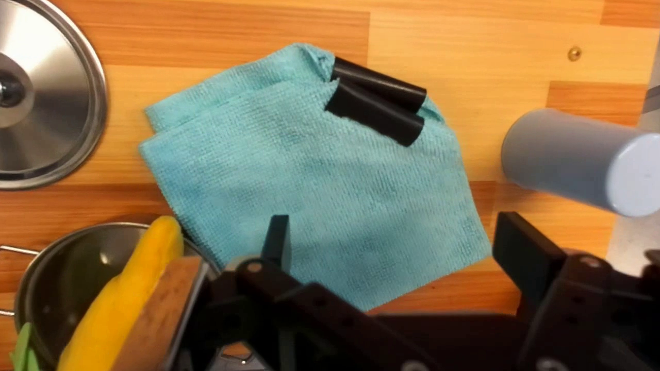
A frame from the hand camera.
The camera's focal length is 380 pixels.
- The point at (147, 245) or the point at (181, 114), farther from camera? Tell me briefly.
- Probably the point at (181, 114).
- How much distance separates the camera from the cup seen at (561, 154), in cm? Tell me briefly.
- I'd estimate 19.9 cm.
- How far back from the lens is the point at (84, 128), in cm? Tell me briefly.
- Estimated at 20.2 cm.
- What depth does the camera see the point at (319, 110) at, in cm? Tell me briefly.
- Roughly 20.4 cm from the viewpoint.
